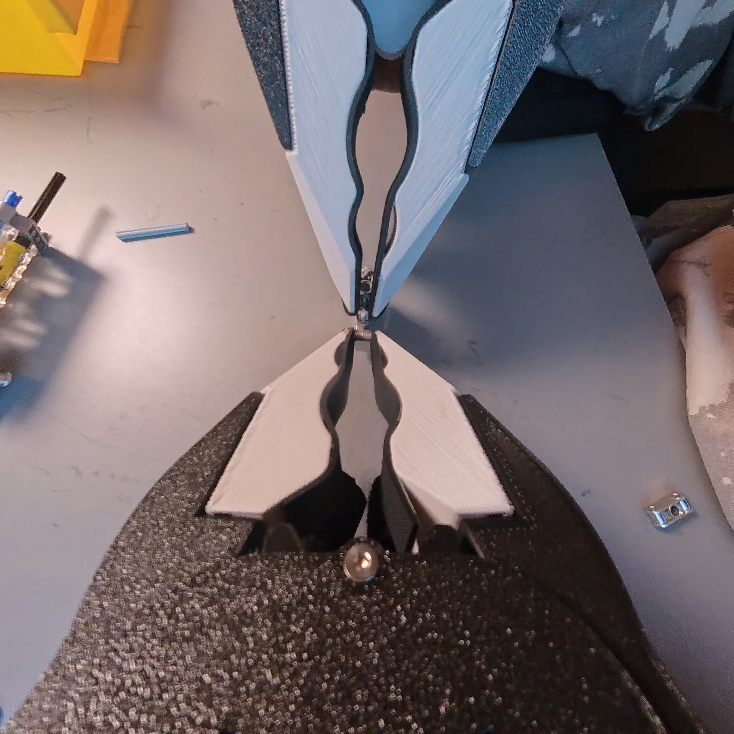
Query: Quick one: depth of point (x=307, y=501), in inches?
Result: 2.7
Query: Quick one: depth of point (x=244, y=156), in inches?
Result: 8.0
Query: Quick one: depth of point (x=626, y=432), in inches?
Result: 6.9
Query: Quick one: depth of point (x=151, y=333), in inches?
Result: 6.7
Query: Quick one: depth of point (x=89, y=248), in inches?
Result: 7.1
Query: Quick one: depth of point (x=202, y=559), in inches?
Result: 2.2
